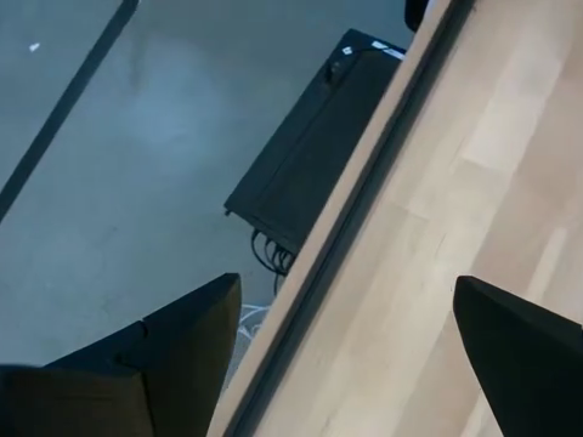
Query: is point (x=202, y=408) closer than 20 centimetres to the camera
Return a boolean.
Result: true
